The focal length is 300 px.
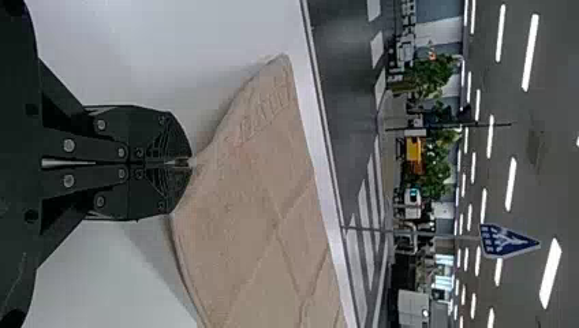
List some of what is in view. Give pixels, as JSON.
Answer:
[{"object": "towel", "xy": [253, 205]}]

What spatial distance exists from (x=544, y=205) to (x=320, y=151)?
17.966 feet

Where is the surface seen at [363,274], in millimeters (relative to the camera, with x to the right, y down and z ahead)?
(1299, 1948, 5162)

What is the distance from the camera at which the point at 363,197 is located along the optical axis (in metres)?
5.163

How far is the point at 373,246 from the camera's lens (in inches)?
236.03

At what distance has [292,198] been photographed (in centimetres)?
51.3

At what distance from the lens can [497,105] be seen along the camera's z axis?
7334mm

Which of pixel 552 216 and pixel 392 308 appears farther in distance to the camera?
pixel 392 308

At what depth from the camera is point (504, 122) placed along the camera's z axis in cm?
667.4

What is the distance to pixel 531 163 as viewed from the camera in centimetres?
499.0

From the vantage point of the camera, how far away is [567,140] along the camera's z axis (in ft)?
12.453

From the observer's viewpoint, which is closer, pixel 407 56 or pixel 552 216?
pixel 552 216

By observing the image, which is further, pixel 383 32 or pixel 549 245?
pixel 383 32

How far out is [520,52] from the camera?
18.384ft

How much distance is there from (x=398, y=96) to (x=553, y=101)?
5137mm

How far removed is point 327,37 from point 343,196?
78.95 inches

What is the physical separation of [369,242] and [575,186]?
308.6 cm

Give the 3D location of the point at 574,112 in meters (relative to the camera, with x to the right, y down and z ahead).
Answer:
(3.532, -0.621, 3.640)
